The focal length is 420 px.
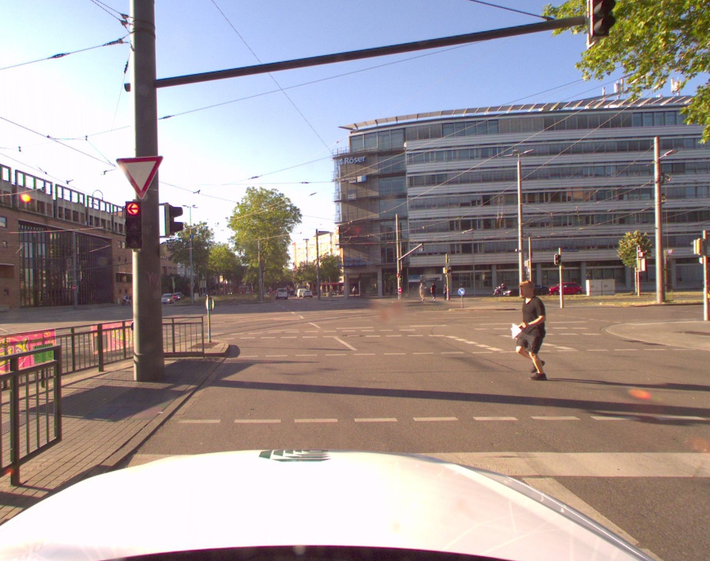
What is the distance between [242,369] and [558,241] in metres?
62.2

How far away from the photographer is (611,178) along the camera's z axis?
6377 cm

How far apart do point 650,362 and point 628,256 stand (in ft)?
135

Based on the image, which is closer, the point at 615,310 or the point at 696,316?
the point at 696,316

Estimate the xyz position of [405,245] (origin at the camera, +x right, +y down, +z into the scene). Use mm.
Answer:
(7015, -5074, 65376)

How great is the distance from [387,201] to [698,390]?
6011cm

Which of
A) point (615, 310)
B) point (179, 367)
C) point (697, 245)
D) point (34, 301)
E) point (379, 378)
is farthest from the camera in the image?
point (34, 301)

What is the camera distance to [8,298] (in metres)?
51.8

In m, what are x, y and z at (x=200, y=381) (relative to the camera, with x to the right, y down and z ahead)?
(-2.66, 1.72, 6.92)

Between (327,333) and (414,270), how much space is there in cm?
5025

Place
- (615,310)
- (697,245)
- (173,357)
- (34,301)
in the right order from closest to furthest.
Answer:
1. (173,357)
2. (697,245)
3. (615,310)
4. (34,301)

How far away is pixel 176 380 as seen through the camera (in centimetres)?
699

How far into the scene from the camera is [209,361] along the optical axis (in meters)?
8.97

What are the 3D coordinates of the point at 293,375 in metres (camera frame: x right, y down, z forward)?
(-1.16, 1.73, 7.65)

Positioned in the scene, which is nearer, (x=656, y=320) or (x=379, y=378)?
(x=379, y=378)

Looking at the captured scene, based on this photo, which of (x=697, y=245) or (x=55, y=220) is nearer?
(x=697, y=245)

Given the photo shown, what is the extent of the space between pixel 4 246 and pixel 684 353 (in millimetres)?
69184

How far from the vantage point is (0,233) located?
51.0m

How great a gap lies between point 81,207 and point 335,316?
219 feet

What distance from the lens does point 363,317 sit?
22991mm

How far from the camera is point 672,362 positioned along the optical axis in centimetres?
948

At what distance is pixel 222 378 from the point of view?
735 cm

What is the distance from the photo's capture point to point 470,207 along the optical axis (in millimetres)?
62102
